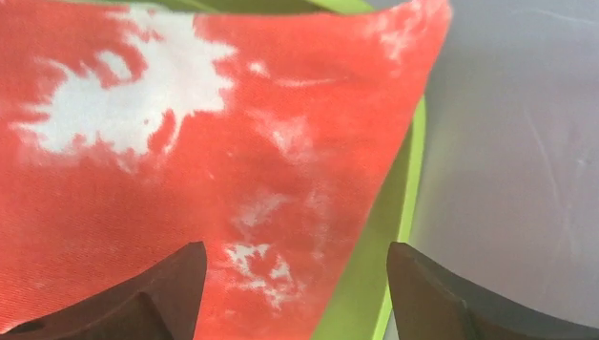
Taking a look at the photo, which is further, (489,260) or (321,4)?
(489,260)

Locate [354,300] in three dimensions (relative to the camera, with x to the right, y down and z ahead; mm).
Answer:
(33, 78, 241)

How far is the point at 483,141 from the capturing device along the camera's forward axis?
0.625 feet

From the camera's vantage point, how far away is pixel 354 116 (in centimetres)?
14.7

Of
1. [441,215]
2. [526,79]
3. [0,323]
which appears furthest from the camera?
[441,215]

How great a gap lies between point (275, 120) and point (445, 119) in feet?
0.347

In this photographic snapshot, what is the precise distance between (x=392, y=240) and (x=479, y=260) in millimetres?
50

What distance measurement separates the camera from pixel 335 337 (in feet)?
0.807

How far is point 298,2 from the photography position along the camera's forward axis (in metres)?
0.143

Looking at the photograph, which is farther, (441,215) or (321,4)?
(441,215)

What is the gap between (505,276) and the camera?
0.587ft

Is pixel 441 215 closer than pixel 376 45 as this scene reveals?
No

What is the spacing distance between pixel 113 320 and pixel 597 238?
16.1 centimetres

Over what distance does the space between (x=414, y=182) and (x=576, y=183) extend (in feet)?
0.265

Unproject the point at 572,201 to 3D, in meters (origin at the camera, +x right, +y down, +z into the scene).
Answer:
(0.105, 0.012, 0.156)

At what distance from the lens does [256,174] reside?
152 mm

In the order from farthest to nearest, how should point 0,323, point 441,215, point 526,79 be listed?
point 441,215 → point 526,79 → point 0,323

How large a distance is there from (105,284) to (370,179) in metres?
0.105

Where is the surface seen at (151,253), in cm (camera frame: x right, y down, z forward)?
(-5.5, 3.1, 15.3)

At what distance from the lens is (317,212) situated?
161mm

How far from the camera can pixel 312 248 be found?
0.170 meters

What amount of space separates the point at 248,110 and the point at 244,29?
26mm

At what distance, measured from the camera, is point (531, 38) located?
0.173 m
